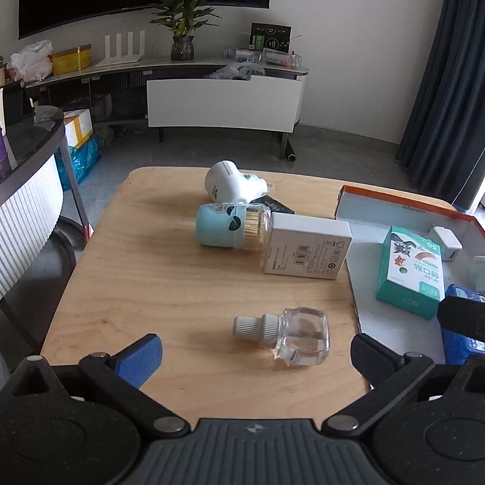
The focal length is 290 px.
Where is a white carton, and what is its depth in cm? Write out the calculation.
Position in the image: (305, 246)
Edges: (268, 242), (346, 252)
Size in pixels = √((346 − 268)² + (252 − 242)²) = 79 px
Actual size ≈ 7.1 cm
Depth = focal length × actual size ÷ size in pixels = 290 × 7.1 ÷ 79 = 26.1 cm
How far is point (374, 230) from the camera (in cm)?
34.3
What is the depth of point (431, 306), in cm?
24.4
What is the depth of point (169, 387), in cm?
19.3
